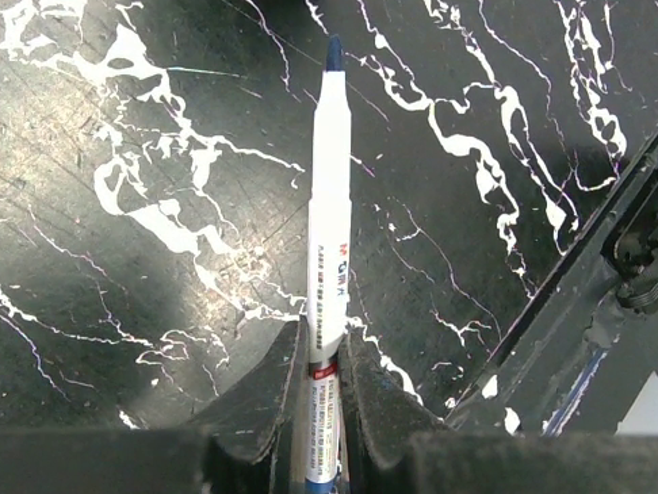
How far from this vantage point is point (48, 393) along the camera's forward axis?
0.658 ft

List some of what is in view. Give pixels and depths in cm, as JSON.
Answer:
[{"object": "white-barrelled pen", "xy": [328, 199], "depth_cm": 12.2}, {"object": "marbled black table", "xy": [69, 104], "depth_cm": 20.4}]

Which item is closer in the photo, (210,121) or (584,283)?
(210,121)

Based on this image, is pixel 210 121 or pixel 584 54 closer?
pixel 210 121

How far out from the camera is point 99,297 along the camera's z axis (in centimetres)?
20.9

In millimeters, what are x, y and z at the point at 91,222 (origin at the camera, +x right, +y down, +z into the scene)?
(-93, -9, 208)

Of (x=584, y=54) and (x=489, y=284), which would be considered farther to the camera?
(x=584, y=54)

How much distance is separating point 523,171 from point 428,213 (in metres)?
0.08

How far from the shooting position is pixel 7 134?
195 mm

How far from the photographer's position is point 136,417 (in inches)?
8.50

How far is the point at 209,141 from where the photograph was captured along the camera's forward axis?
0.754ft

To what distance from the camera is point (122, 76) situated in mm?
213

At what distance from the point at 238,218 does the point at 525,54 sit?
0.20 m

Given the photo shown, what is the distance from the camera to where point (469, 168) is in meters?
0.30

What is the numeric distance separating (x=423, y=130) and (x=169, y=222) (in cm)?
14.0

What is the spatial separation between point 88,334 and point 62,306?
15 millimetres

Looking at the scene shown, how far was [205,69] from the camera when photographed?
0.23m

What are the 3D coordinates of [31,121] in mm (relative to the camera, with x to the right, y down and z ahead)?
(-111, -47, 199)
